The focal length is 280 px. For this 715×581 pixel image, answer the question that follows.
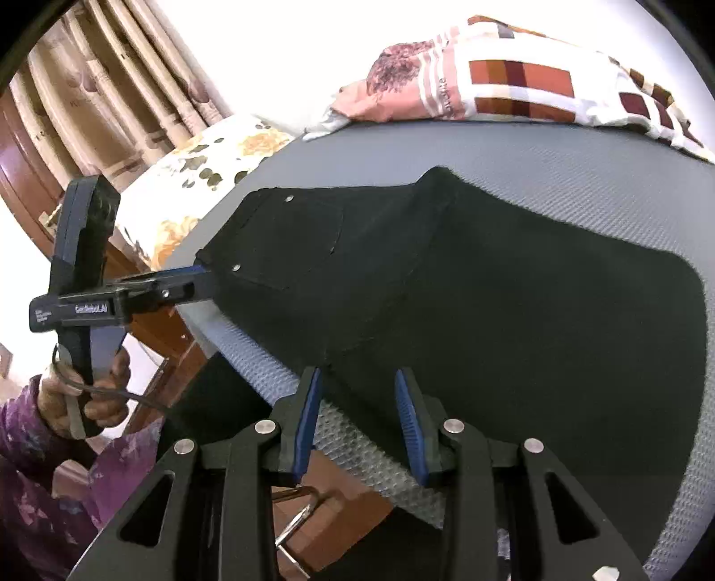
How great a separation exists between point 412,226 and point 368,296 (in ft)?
0.25

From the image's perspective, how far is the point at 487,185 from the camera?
9.98 inches

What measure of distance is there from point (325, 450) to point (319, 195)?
10.91 inches

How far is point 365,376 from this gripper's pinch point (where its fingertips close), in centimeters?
4.8

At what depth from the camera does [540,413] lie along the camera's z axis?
0.11 meters

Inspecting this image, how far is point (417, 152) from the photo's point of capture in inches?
14.18

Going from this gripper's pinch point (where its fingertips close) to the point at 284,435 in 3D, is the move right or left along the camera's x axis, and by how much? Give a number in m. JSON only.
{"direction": "left", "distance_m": 0.023}

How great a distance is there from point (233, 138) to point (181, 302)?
842 millimetres

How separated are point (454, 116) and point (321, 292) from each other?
0.40 m

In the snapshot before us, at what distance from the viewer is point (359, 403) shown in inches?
6.57

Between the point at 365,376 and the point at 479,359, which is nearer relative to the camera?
the point at 479,359

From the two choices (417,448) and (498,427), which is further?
(498,427)

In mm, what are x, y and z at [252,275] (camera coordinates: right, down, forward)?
(-114, -31, 291)

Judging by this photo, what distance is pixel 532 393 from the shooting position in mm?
122

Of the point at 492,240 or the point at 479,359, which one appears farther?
the point at 492,240

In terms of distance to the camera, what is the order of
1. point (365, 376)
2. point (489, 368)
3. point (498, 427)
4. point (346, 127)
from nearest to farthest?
1. point (498, 427)
2. point (489, 368)
3. point (365, 376)
4. point (346, 127)

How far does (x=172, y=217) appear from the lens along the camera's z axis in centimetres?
61.2

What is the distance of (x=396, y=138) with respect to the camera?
42.5 centimetres

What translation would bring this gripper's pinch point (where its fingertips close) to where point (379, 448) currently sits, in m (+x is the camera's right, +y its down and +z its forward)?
(0.014, 0.049, 0.018)

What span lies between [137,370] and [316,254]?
1.39 meters

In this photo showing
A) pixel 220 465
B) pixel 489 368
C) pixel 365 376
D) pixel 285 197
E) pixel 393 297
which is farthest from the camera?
pixel 285 197

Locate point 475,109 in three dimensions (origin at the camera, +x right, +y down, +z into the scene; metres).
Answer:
(0.196, -0.314, 0.333)

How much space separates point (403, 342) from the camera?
0.18 metres

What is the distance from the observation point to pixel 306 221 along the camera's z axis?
300mm

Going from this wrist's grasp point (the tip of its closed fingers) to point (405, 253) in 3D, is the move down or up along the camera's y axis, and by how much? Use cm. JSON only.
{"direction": "up", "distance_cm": 7.7}

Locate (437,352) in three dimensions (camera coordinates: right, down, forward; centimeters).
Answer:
(5.1, 3.0, 16.2)

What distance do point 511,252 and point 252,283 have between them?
0.25 meters
